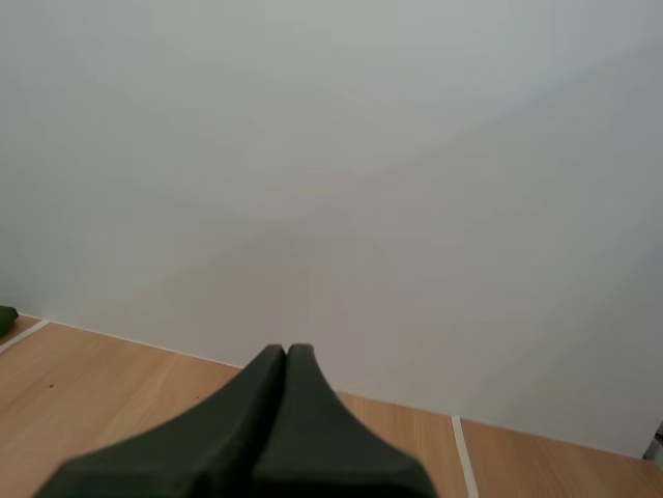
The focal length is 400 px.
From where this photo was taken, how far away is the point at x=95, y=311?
approximately 0.575m
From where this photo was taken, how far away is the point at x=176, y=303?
approximately 0.553m
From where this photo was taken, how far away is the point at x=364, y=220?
approximately 0.478m
